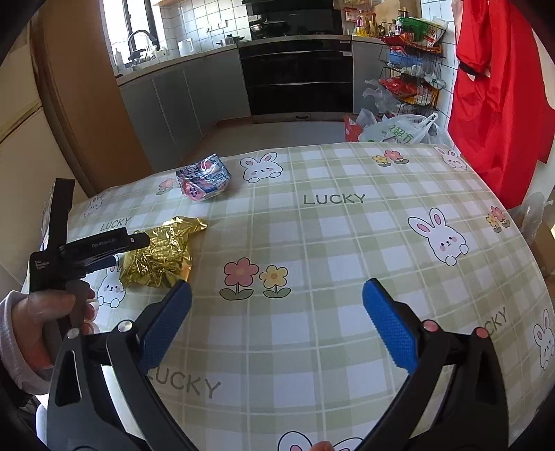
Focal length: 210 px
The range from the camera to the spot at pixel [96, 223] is 14 inches.
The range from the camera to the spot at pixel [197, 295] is 9 inches.
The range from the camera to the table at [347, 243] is 10 inches.
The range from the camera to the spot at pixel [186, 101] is 50 inches.
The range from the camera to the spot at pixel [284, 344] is 7 inches.
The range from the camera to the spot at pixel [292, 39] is 47 inches.
